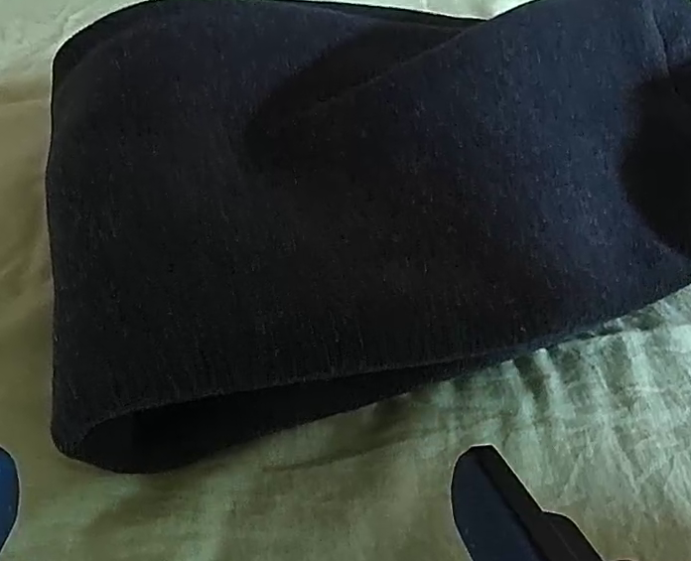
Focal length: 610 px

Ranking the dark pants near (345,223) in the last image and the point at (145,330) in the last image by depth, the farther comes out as the dark pants near (345,223) in the last image.
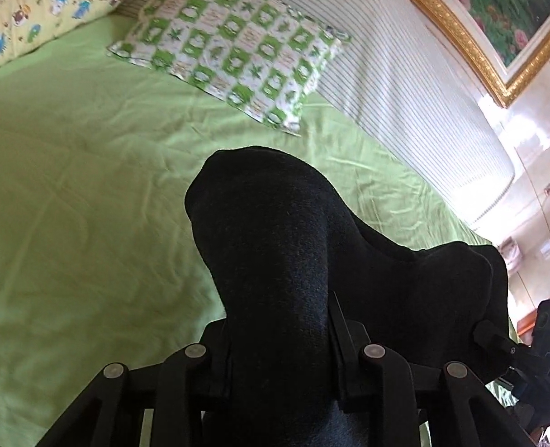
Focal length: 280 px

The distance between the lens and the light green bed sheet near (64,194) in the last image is 19 cm.
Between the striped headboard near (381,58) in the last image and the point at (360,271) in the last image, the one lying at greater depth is the striped headboard near (381,58) in the last image.
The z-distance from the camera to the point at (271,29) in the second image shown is 38 cm.
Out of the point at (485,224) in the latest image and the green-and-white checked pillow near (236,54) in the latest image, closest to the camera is the green-and-white checked pillow near (236,54) in the latest image.
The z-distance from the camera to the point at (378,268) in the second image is 15 cm.
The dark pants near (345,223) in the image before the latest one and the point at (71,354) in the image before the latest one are 7 cm apart.
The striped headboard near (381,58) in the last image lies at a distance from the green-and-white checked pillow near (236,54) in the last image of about 30 cm.
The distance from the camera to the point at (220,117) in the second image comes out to 39 cm.
